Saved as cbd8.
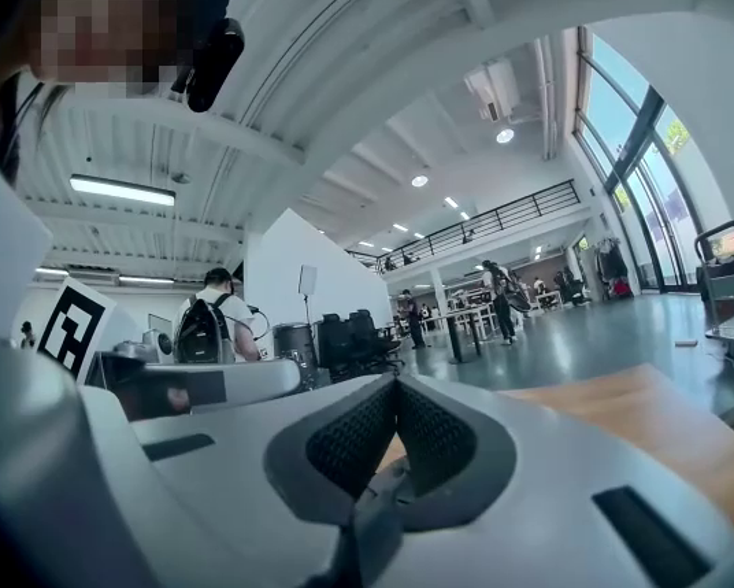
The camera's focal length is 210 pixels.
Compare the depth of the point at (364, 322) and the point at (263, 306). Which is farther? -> The point at (364, 322).
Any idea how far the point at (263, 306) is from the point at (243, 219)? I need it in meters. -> 1.42 m.
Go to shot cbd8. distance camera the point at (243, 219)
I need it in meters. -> 3.02 m.
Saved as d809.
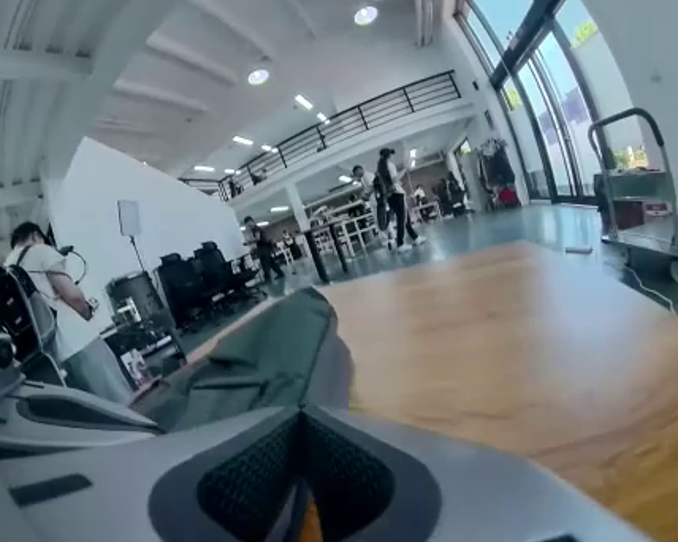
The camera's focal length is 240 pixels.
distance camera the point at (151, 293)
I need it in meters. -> 2.61 m.
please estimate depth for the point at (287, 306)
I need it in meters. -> 0.31 m.
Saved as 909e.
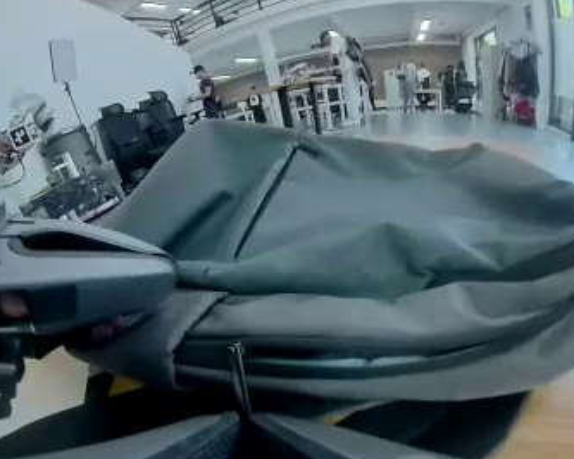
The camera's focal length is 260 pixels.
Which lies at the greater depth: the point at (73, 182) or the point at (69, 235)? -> The point at (73, 182).
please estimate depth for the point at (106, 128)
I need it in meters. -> 2.81 m.
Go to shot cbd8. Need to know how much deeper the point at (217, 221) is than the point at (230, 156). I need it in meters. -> 1.12 m.
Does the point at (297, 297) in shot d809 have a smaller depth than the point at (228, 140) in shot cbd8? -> Yes.
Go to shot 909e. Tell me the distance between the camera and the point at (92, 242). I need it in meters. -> 0.13 m.
